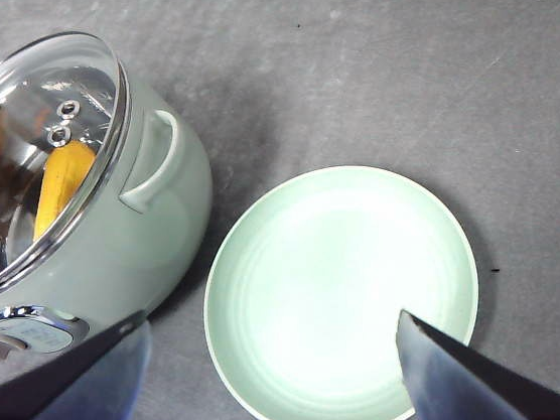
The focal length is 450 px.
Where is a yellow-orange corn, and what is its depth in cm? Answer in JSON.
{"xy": [62, 186], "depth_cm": 39.6}
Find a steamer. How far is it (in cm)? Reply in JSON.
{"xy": [146, 237], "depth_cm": 33.8}
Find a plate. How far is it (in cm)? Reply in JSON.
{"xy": [341, 297], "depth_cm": 34.2}
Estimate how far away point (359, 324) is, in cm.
32.8
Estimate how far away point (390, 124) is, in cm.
39.4
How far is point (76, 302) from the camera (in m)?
0.33
